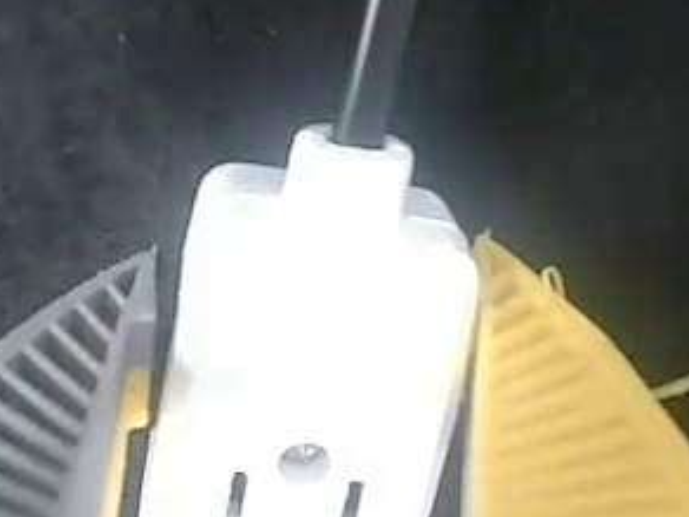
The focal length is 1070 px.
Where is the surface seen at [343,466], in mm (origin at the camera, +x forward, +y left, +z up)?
(121, 0, -22)

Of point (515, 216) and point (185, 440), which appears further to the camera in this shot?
point (515, 216)

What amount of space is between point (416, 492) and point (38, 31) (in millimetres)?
69

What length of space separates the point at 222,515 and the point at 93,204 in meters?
0.04

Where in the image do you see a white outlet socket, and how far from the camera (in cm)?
(305, 407), 11.7 cm

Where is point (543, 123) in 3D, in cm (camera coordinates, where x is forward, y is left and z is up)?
(13.6, -2.5, 1.7)

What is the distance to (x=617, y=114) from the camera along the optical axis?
136 mm

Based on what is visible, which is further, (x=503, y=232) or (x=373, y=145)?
(x=503, y=232)

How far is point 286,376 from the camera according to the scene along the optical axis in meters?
0.12

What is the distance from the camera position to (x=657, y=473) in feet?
0.31

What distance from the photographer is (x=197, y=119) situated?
133 millimetres

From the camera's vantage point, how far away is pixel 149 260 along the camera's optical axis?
0.397ft

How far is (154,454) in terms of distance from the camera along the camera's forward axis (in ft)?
0.39

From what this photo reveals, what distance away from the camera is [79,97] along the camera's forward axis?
0.429 ft

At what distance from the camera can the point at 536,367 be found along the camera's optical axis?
11.0 centimetres

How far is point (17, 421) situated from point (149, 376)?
19mm

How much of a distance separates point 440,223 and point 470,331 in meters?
0.01
